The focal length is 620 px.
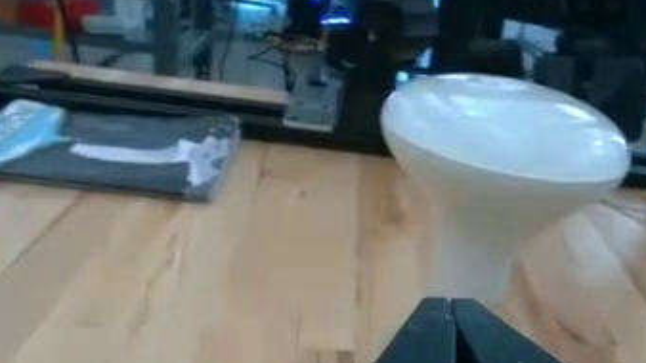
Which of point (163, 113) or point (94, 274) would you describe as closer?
point (94, 274)

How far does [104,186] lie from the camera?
0.520m

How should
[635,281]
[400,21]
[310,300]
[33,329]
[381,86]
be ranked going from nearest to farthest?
1. [33,329]
2. [310,300]
3. [635,281]
4. [400,21]
5. [381,86]

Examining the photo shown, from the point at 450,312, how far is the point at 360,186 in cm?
48.5

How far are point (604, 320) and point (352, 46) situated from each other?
1.136 ft

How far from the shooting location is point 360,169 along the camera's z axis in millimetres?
614

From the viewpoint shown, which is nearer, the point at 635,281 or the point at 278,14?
the point at 635,281

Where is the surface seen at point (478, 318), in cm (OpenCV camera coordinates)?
(2.4, 2.1, 9.2)

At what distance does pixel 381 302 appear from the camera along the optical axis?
0.411 metres

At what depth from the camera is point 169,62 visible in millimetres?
2207

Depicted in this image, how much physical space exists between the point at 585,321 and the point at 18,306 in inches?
14.25

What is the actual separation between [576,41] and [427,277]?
0.194 metres

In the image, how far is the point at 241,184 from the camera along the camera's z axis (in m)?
0.559

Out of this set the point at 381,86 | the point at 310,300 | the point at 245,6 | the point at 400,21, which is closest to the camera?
the point at 310,300

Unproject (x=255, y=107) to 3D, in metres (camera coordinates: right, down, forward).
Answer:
(-0.071, -0.079, 0.692)

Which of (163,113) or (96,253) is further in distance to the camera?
(163,113)

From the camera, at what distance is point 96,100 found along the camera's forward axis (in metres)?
0.664

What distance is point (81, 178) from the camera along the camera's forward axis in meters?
0.523

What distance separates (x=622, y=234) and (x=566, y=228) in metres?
0.054

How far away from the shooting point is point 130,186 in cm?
52.0

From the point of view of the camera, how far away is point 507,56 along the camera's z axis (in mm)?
433

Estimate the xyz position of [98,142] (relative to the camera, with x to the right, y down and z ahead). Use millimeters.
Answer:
(-199, -34, 590)

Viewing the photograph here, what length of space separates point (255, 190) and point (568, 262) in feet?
0.894
